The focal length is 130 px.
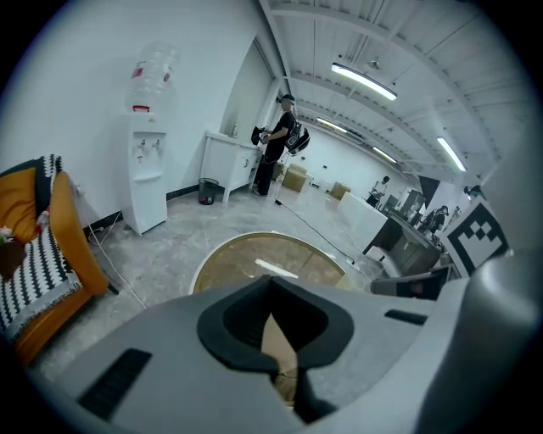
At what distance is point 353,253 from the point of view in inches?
63.83

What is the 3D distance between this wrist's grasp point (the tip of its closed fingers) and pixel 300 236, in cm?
152.0

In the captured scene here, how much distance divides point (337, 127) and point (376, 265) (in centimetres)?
484.1

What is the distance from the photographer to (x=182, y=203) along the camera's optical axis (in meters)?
1.300

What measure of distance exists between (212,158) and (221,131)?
0.669 m

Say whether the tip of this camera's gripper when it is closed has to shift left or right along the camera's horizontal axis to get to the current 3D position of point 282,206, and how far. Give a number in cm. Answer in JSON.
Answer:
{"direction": "right", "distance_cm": 21.8}

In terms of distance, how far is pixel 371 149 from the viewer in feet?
13.951

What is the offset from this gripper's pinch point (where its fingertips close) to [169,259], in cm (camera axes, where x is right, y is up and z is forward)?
(-67.9, -25.4, 60.4)

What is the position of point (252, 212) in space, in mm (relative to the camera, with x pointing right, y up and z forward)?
(-220, 26, 1687)

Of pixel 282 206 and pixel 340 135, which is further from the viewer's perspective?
pixel 340 135

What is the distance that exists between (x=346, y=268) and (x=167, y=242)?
5.784 ft

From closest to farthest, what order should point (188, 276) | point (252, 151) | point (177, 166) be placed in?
point (188, 276) → point (177, 166) → point (252, 151)

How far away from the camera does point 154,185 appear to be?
73.9 cm

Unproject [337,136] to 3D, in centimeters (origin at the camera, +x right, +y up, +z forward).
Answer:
(279.4, 322.0, 445.5)

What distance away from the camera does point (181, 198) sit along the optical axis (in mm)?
1373

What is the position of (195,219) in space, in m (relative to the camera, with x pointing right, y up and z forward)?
(-0.717, -0.056, 1.159)

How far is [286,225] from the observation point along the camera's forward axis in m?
1.705

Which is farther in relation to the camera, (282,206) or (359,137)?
(359,137)

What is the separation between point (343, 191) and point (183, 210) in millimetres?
5704

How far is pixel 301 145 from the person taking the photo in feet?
5.960

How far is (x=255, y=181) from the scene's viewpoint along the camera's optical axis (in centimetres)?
252.7

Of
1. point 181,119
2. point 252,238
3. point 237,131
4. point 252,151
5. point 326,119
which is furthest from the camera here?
point 326,119

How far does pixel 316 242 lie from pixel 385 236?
1125 mm

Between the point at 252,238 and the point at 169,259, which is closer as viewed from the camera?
the point at 252,238

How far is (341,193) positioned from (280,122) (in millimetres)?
4563

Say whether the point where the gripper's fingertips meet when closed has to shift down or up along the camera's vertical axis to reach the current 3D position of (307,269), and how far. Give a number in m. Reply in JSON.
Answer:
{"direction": "down", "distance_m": 0.225}

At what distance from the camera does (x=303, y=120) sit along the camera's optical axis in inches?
181.73
